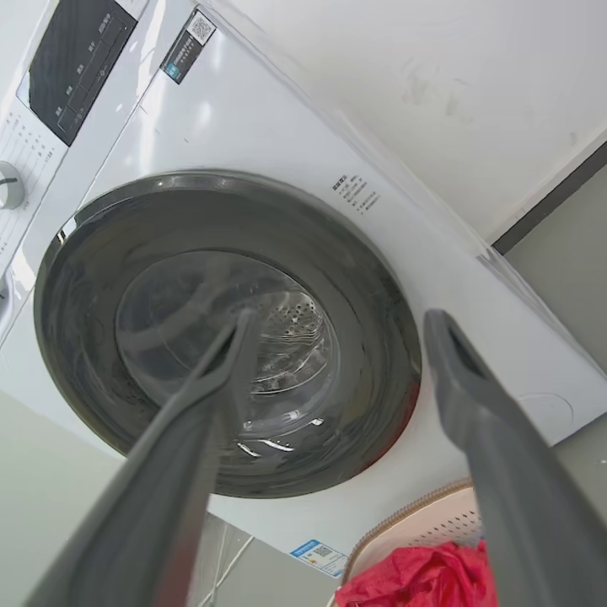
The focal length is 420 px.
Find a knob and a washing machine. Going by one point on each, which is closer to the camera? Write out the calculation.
Knob: at (2, 182), depth ≈ 46.2 cm
Washing machine: at (190, 199), depth ≈ 41.6 cm
Comparison: 41.6 < 46.2
Closer to the camera: washing machine
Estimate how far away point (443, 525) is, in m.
0.583
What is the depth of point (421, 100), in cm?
93.2
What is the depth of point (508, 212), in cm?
103.8
